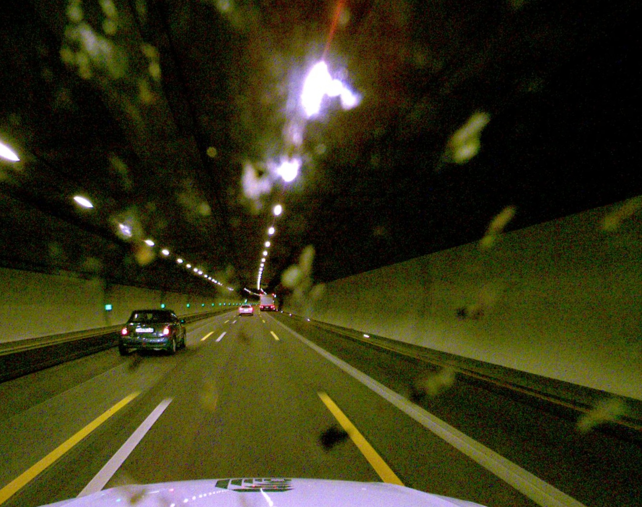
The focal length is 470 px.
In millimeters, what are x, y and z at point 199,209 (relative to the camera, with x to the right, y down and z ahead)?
(-4913, -1750, 18246)

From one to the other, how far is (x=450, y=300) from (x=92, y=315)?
22.1 m

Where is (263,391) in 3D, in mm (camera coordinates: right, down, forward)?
(-1028, 2339, 7806)

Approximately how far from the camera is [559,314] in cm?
960

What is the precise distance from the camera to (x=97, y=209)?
16.2 meters

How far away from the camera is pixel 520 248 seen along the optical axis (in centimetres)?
1090

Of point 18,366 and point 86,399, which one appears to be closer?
point 86,399

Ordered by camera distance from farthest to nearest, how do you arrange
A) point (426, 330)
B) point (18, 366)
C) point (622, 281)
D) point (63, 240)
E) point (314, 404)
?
point (63, 240) > point (426, 330) > point (18, 366) > point (622, 281) > point (314, 404)

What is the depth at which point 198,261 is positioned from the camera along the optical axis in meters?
39.0

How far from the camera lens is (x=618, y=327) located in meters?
8.16

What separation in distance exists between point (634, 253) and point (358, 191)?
8.74m

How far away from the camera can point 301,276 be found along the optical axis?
47.5 metres

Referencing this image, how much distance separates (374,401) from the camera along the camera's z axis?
23.5ft

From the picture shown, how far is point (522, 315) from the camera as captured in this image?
10775 millimetres

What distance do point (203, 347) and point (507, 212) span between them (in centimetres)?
1014

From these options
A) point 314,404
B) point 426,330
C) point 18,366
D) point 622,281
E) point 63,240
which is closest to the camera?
point 314,404

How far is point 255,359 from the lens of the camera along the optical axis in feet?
40.2

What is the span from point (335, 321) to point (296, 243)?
5.96 metres

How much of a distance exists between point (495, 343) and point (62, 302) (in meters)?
20.8

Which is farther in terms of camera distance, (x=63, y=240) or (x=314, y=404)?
(x=63, y=240)

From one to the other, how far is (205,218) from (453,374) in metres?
13.6

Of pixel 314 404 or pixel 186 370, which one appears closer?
pixel 314 404

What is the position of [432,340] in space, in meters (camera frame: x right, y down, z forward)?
(3.31, 2.67, 14.98)
